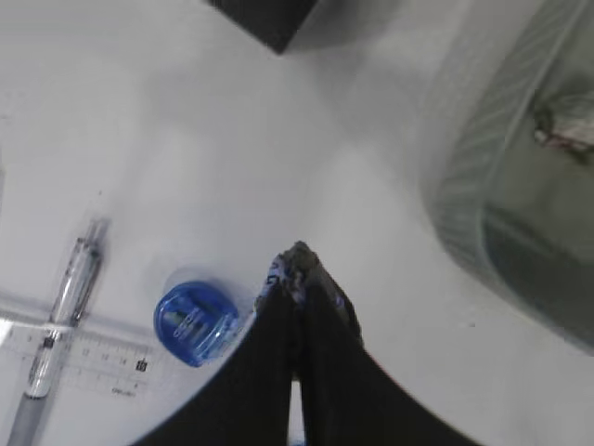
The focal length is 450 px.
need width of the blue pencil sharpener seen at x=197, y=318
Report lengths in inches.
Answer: 1.7in.
